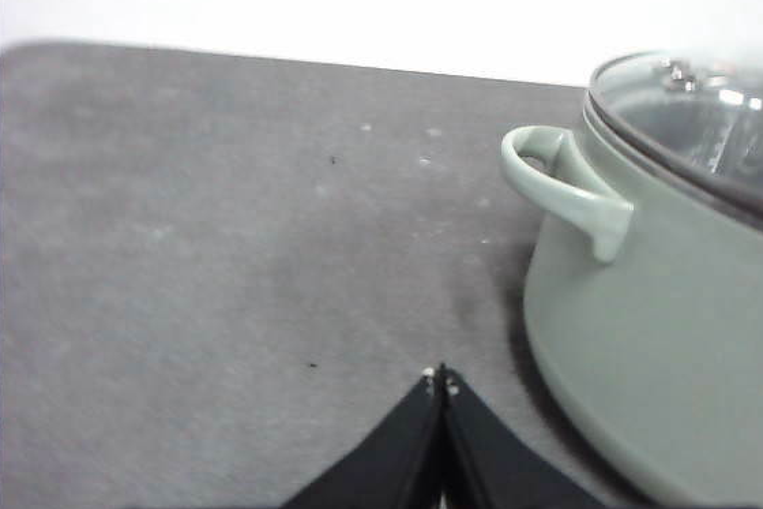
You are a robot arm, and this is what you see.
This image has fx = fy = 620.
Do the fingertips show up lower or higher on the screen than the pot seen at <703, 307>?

lower

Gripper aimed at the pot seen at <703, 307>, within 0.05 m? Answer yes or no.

no

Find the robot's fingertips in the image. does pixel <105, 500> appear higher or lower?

lower

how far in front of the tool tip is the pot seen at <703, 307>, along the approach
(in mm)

85 mm

